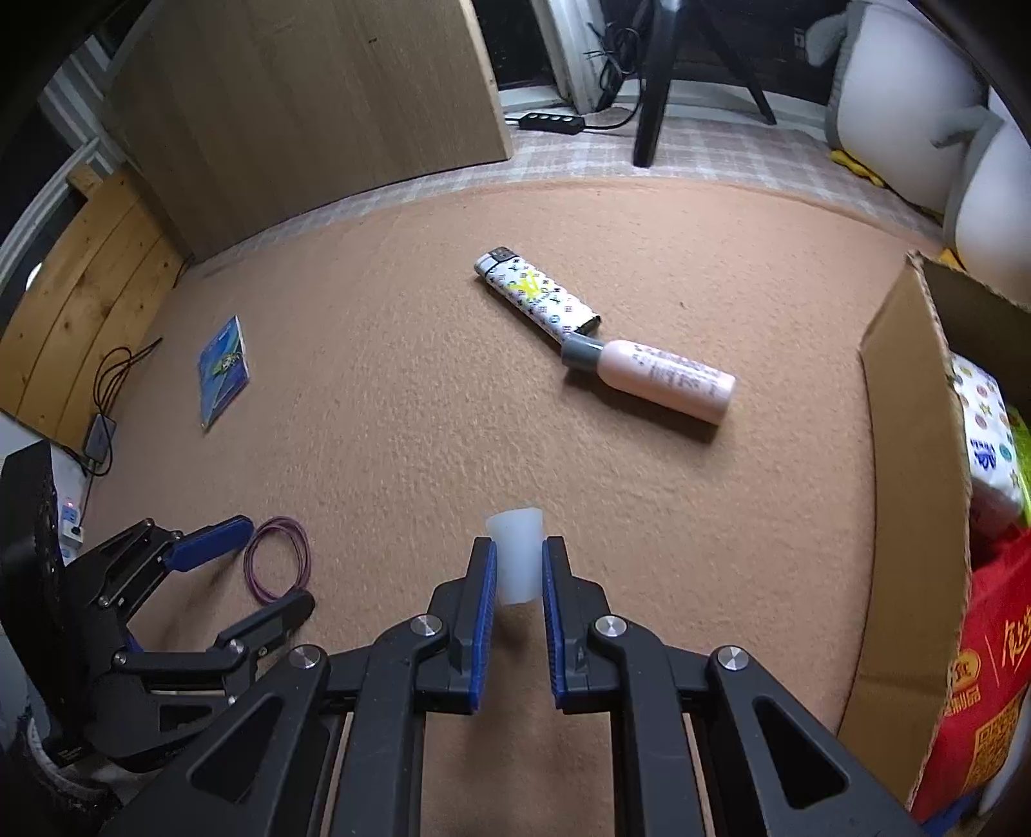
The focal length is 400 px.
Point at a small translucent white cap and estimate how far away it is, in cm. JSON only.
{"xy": [514, 548], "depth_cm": 11.9}
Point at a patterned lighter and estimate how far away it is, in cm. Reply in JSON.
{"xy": [539, 297], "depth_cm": 18.2}
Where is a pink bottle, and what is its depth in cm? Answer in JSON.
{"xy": [664, 380], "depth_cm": 14.3}
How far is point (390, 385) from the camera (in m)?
0.20
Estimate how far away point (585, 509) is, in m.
0.15
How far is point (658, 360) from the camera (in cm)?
14.4
